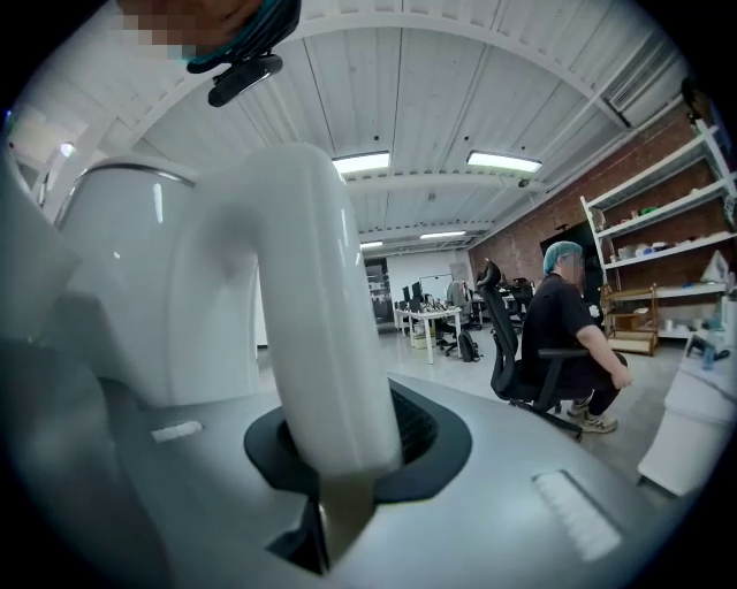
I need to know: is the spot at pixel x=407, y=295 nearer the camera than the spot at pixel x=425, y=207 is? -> nope
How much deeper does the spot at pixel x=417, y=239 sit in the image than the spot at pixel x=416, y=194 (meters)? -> by 1.44 metres
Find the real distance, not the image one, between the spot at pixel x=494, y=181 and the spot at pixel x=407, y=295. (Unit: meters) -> My estimate is 2.87 metres.
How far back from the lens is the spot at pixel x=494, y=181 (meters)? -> Looks like 2.25 metres.
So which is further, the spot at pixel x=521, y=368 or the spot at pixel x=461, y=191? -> The spot at pixel x=461, y=191 is the farther one.
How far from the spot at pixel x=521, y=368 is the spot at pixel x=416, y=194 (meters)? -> I'd say 3.10 metres.
